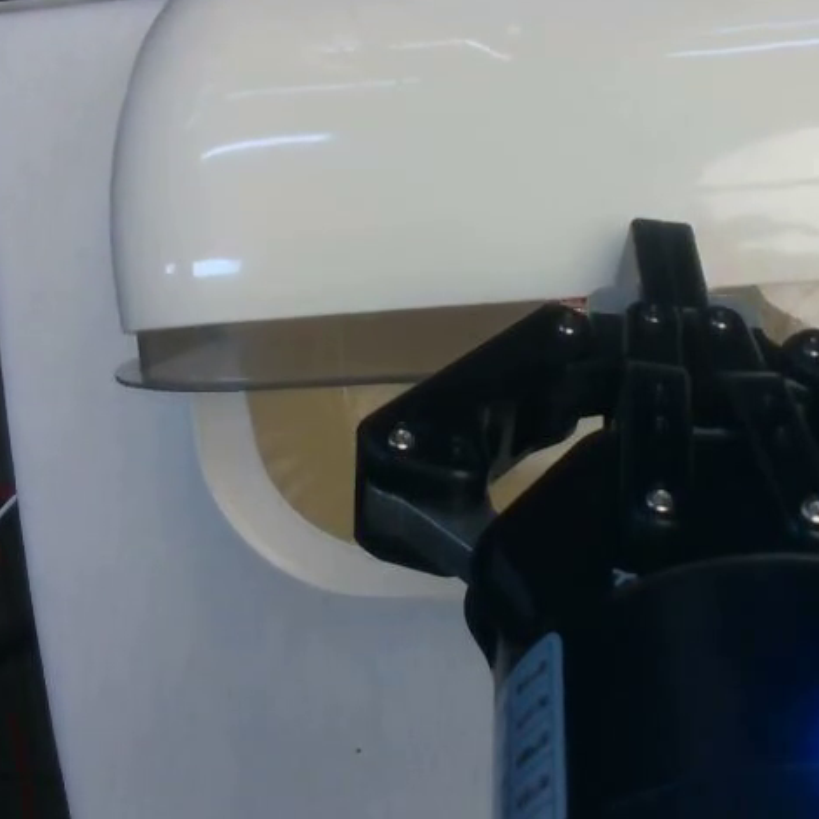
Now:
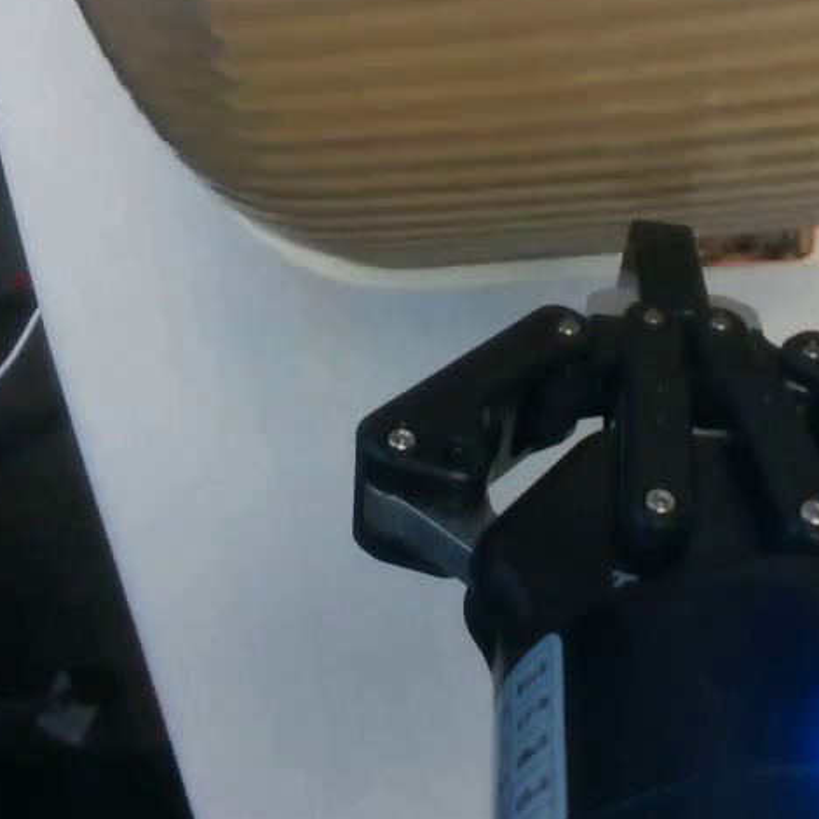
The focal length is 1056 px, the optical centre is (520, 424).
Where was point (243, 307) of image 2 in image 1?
[217, 578]
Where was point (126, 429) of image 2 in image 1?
[95, 683]
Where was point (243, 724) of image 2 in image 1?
out of view
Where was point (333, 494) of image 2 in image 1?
[283, 748]
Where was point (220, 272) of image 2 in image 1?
[200, 548]
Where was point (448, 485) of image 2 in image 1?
moved
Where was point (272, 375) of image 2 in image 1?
[237, 639]
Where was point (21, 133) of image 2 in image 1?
[36, 424]
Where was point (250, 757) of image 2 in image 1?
out of view
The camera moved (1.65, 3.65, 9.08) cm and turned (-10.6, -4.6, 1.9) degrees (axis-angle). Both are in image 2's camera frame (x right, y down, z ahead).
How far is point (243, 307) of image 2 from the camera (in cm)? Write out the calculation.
Same point in image 1: (217, 578)
Lens distortion: small
With the camera's turn undone = (217, 578) rotated by (10.6, 4.6, -1.9) degrees = (312, 389)
Disparity in y = 389 − 307 = 82 px
Pixels from centre = 389 − 424 = -35 px
Depth = (focal length × move down − pixels from centre × move ahead) ÷ disparity = (1056 × 3.65 − (-35) × 9.08) ÷ 82 = (3854.4 − (-317.8)) ÷ 82 = 4172.2 ÷ 82 = 50.9 cm
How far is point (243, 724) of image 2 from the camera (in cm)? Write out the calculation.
Same point in image 1: out of view, so can't triangulate
Depth ≈ 61.7 cm
